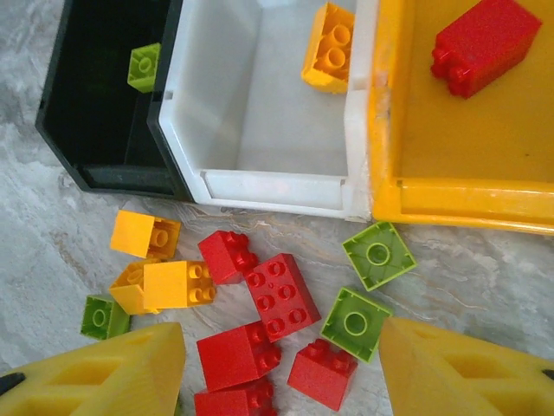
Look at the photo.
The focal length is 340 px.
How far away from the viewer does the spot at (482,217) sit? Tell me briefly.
6.5 inches or so.
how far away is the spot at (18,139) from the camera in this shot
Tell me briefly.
15.4 inches from the camera.
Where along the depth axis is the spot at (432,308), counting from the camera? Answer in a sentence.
That's 7.8 inches.
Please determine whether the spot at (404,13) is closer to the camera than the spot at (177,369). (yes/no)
No.
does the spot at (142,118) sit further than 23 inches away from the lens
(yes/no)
No.
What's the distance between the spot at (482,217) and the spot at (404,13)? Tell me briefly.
Roughly 4.2 inches.
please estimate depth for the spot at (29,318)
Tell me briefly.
Looks like 13.1 inches.
